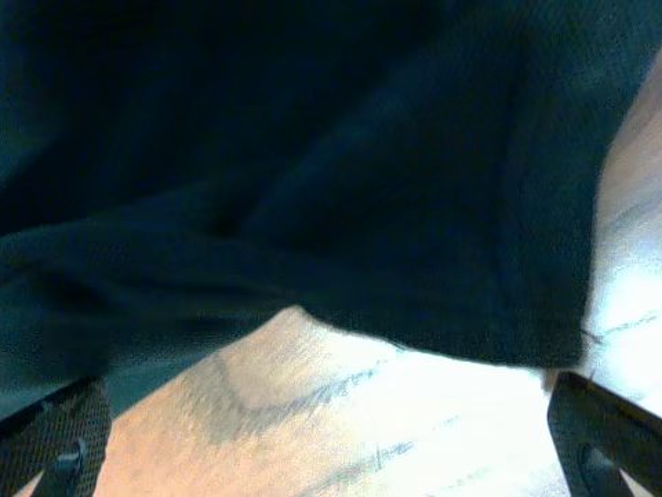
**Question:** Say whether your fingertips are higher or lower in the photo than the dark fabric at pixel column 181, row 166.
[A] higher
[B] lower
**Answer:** [B] lower

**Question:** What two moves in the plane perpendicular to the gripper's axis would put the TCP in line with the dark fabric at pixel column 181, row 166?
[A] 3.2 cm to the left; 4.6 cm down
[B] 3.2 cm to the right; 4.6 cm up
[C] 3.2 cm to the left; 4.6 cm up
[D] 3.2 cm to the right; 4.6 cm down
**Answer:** [C] 3.2 cm to the left; 4.6 cm up

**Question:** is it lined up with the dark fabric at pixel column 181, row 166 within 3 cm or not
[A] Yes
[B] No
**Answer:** [B] No

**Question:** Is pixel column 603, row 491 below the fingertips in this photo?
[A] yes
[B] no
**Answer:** [A] yes

